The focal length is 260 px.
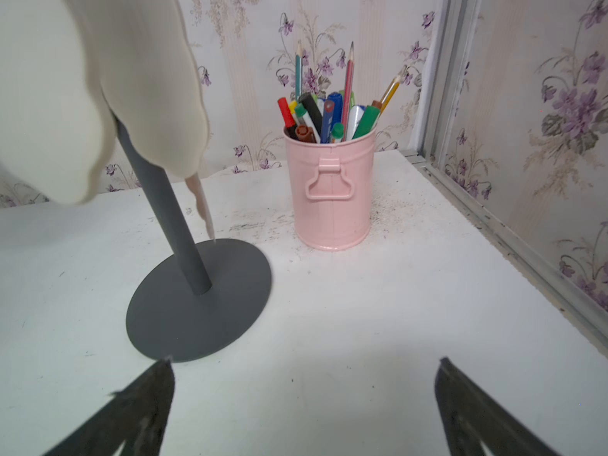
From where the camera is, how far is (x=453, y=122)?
44.8 cm

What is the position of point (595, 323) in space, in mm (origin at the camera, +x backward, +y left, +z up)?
(-243, -266, -82)

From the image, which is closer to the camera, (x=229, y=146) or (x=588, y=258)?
(x=588, y=258)

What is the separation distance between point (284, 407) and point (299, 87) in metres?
0.268

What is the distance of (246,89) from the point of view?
1.452 ft

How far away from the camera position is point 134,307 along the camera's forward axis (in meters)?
0.252

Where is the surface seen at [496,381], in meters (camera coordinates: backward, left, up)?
(-0.183, -0.133, -0.100)

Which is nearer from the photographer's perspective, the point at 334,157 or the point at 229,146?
the point at 334,157

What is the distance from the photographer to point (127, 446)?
8.0 cm

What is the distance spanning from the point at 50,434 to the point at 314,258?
241 millimetres

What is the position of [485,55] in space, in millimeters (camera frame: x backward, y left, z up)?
(-369, -253, 225)

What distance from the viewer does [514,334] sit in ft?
0.676

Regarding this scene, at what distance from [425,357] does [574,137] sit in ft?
0.891

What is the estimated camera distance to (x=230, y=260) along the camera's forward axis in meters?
0.285

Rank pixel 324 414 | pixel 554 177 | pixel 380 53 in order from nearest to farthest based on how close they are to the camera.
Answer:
1. pixel 324 414
2. pixel 554 177
3. pixel 380 53

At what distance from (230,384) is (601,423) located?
0.238 metres

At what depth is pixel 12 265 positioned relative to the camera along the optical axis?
31.8 centimetres

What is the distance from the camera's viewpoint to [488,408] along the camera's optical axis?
2.77 inches

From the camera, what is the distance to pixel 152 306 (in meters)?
0.249

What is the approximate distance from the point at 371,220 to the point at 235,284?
178 millimetres

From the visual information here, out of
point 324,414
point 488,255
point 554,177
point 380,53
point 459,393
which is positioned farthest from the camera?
point 380,53

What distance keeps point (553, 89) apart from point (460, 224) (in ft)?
0.540

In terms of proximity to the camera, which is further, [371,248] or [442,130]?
[442,130]
